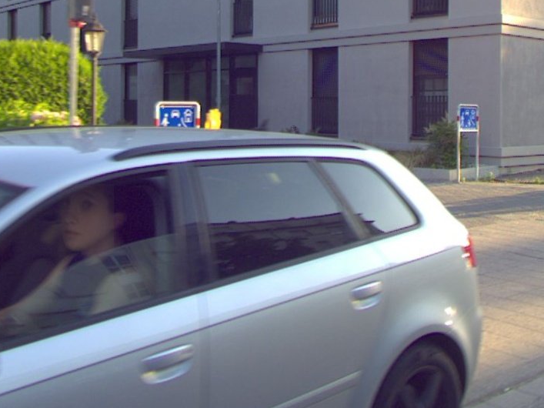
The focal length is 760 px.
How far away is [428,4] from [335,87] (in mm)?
3601

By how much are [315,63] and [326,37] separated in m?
0.88

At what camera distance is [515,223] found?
9829 millimetres

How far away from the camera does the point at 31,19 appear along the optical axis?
3358 centimetres

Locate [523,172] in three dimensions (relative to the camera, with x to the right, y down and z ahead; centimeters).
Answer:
(536, -67, 1666)

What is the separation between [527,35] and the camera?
17.5m

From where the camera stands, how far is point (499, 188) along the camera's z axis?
13.7 m

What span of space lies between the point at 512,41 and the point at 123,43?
52.3 ft

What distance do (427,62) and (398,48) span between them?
0.82 metres

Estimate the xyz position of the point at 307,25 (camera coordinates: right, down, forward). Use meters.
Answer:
(0.99, -4.82, 21.10)

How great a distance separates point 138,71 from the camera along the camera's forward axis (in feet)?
89.9

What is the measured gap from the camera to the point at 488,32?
671 inches

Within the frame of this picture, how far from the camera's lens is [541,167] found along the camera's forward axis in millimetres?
17891

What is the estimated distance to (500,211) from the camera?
35.5ft

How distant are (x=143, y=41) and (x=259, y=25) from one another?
6.32m

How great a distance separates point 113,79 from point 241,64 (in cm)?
602

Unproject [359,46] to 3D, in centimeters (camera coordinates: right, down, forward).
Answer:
(230, -397, 1979)

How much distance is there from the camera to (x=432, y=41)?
60.4 ft
